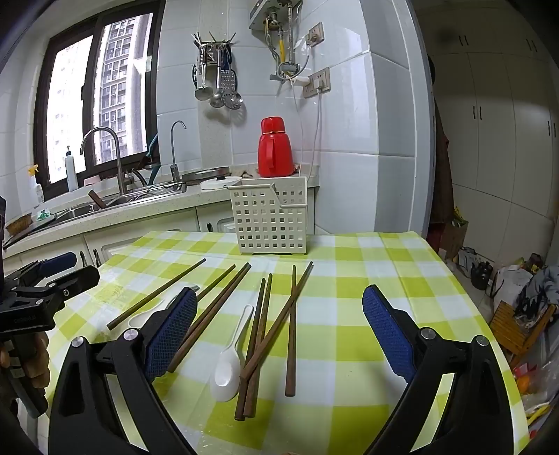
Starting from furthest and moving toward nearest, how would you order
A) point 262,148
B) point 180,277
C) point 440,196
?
point 262,148 → point 440,196 → point 180,277

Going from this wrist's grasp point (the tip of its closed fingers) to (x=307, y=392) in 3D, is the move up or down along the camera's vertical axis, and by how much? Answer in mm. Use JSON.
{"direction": "down", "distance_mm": 123}

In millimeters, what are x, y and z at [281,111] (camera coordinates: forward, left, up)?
(947, -1, 588)

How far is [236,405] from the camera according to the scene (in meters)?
0.15

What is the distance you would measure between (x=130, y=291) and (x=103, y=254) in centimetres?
42.8

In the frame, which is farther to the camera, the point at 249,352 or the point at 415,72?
the point at 415,72

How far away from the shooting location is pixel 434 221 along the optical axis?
643 mm

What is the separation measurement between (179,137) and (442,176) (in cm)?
126.0

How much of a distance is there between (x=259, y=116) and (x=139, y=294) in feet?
3.15

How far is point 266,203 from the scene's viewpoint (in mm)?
398

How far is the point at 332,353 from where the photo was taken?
0.21 meters

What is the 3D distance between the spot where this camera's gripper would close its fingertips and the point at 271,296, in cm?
20.2

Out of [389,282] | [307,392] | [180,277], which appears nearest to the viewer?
[307,392]

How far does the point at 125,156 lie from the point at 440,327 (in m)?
1.54

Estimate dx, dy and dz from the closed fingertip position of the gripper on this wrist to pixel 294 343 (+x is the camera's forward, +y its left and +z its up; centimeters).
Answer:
(10.4, -1.5, -9.7)

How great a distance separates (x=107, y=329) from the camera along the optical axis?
0.23 metres

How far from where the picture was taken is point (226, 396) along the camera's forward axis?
0.17m

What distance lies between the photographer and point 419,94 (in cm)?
46.5

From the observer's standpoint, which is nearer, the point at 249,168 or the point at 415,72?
the point at 415,72

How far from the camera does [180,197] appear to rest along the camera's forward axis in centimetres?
61.2

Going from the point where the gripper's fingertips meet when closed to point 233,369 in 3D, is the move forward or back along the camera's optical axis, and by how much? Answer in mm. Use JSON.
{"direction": "forward", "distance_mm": 60}

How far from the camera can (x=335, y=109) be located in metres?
0.60

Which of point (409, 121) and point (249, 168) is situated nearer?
point (409, 121)

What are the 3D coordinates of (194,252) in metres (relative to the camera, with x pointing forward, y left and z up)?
(0.471, 0.199, -0.050)

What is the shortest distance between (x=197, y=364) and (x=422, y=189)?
723 millimetres

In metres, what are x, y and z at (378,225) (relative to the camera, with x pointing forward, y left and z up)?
(0.582, -0.283, 0.016)

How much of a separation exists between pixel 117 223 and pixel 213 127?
67.8cm
